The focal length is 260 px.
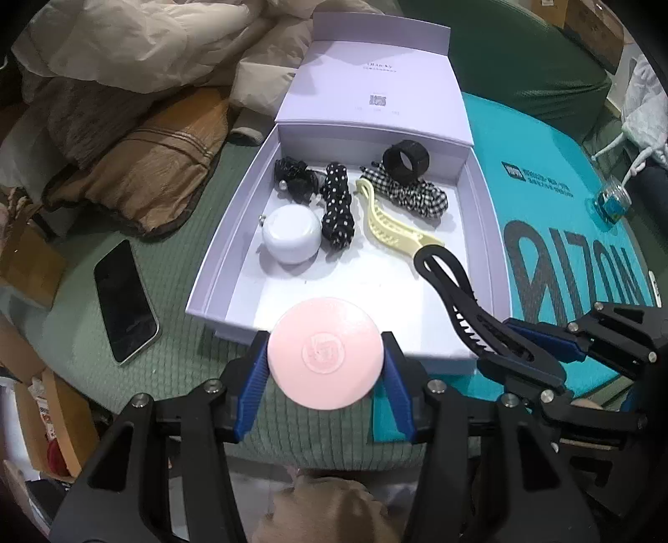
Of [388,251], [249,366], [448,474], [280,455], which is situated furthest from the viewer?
[388,251]

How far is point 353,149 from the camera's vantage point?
0.907ft

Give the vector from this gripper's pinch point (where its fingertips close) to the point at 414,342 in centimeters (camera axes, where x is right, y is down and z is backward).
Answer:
(7.1, 2.1, -6.8)

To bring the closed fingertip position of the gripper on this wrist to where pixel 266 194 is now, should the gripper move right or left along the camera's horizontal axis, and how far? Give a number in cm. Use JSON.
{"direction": "left", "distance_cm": 6.8}

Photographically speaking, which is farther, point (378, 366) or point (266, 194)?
point (266, 194)

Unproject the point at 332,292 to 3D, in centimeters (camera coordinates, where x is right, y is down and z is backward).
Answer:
(0.4, 1.5, -22.1)

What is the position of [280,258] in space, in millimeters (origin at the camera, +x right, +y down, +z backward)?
(-43, -15, -226)

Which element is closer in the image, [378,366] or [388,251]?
[378,366]

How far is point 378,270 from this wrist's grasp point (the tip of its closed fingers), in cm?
11.2

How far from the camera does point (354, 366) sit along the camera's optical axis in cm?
10.2

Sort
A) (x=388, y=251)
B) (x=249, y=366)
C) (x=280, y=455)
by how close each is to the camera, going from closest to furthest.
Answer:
(x=249, y=366) < (x=280, y=455) < (x=388, y=251)

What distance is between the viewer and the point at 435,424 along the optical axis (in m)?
0.062

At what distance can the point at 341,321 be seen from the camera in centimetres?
10.9

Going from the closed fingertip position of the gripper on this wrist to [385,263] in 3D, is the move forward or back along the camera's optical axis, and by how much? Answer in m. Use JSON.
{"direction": "forward", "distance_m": 0.099}

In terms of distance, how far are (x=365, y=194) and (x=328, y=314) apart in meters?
0.187

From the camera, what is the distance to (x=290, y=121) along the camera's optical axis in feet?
0.828

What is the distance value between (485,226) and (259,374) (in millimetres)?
226

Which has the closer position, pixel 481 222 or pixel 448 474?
pixel 448 474

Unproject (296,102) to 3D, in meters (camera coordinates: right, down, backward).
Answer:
(-0.039, -0.208, -0.258)

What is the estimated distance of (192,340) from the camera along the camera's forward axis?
21.4 centimetres

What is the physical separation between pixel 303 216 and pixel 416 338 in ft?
0.468

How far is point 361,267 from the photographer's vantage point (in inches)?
8.99

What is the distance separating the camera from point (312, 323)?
0.356 ft

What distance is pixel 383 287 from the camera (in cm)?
21.9

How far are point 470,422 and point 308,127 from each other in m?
0.295

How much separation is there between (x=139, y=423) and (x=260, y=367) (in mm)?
54
